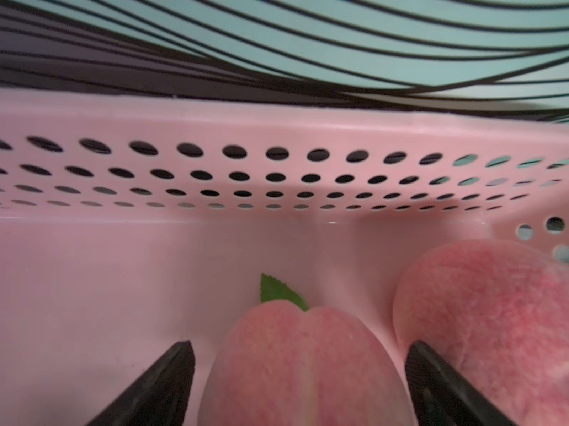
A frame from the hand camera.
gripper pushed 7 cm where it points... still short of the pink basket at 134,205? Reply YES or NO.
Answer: NO
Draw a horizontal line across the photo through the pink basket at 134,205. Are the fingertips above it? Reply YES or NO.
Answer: NO.
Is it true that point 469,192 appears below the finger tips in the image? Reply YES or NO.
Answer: NO.
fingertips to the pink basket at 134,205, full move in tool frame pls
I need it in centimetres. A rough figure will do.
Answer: Shift 8 cm left, 4 cm up and 5 cm forward.
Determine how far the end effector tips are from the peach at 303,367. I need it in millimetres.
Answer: 24 mm, roughly.
